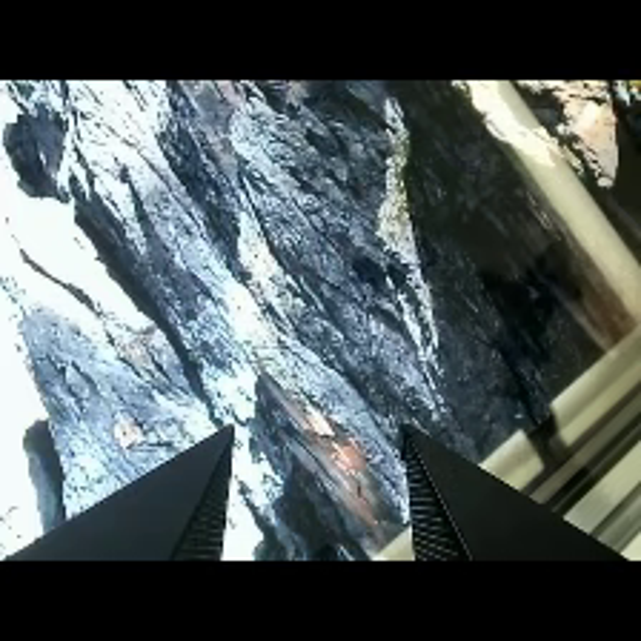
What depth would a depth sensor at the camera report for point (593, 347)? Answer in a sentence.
The distance from the camera to point (593, 347) is 538 mm.
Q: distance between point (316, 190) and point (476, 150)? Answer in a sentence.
The vector from point (316, 190) to point (476, 150) has a length of 138 mm.
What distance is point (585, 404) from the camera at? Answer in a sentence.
The photo places point (585, 404) at a depth of 528 mm.
